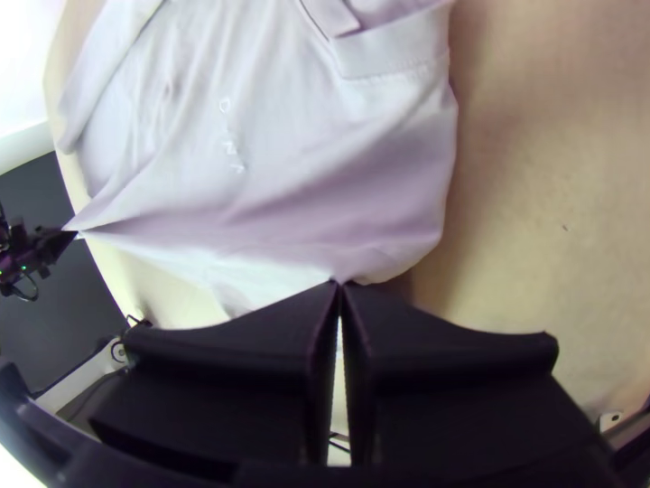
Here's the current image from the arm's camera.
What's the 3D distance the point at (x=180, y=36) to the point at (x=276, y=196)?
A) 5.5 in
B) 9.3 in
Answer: A)
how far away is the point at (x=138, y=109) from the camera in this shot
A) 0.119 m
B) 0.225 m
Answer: B)
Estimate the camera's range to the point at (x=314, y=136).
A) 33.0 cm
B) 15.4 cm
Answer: B)
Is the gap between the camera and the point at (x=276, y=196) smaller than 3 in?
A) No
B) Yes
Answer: A)
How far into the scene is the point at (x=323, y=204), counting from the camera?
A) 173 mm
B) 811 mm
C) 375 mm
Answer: A)
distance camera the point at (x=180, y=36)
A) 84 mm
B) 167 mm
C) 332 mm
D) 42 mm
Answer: B)
